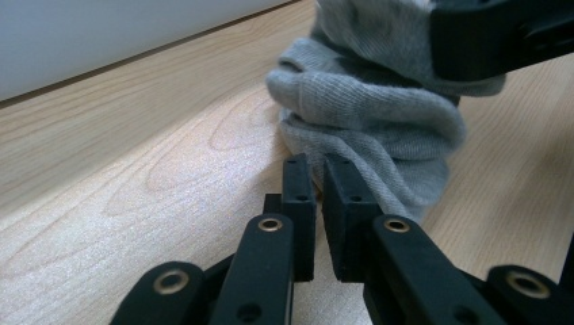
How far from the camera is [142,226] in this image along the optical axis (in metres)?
0.100

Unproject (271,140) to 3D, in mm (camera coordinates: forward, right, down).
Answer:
(131, -7, -10)

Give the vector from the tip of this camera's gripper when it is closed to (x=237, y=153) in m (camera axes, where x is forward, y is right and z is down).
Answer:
(0.010, -0.030, -0.011)

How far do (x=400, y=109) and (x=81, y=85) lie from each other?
0.425 feet

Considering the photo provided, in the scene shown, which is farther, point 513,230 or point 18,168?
point 513,230

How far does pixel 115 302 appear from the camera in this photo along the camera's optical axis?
3.42 inches

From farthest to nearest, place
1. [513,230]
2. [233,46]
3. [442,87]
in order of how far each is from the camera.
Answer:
[233,46]
[513,230]
[442,87]

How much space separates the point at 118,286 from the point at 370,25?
11.1 cm

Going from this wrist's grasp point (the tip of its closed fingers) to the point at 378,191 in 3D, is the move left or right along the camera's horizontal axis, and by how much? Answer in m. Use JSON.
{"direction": "right", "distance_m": 0.018}

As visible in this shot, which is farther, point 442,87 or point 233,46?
point 233,46

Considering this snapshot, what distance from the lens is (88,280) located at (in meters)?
0.088

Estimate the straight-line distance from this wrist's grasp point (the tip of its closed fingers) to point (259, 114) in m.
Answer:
0.045

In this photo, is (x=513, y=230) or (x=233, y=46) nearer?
(x=513, y=230)

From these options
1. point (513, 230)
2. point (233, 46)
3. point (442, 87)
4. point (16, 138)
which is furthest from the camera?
point (233, 46)

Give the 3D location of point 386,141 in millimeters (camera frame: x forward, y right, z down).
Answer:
(90, 30, -7)

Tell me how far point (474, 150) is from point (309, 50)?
113 millimetres

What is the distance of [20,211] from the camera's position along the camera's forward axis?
95 mm

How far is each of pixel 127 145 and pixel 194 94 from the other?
0.038m

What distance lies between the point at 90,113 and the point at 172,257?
0.071 metres

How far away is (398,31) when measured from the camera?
0.285 ft

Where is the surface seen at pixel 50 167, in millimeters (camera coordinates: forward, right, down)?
(105, -85, 2)

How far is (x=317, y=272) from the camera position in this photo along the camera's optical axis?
103 mm

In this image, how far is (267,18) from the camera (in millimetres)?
182

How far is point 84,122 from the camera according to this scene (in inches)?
4.61

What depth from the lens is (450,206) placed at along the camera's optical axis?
131 mm

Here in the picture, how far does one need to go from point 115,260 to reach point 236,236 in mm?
39

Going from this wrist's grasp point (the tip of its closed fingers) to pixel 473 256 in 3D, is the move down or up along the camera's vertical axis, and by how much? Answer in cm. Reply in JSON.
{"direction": "down", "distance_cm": 3.1}
